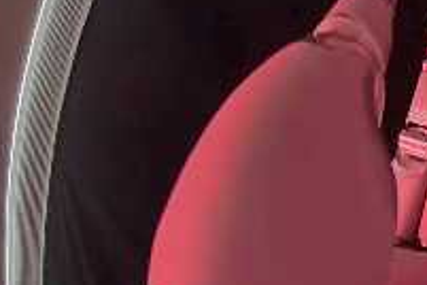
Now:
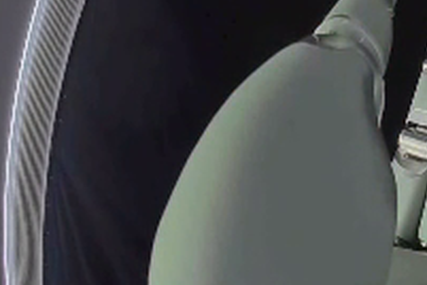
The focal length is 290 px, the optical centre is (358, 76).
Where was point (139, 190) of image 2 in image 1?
[142, 199]
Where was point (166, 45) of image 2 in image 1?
[170, 56]
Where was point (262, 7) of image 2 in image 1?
[265, 21]
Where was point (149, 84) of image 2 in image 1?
[153, 94]
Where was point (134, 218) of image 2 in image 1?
[137, 226]
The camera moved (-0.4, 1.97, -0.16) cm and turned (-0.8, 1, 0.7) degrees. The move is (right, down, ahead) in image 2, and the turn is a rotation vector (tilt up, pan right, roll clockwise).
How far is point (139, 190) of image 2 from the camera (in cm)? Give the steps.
Same point in image 1: (142, 199)
Lens distortion: too large to triangulate
Estimated depth: about 64.4 cm
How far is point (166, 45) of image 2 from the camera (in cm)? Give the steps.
Same point in image 1: (170, 56)
Lens distortion: too large to triangulate
Estimated depth: about 67.2 cm
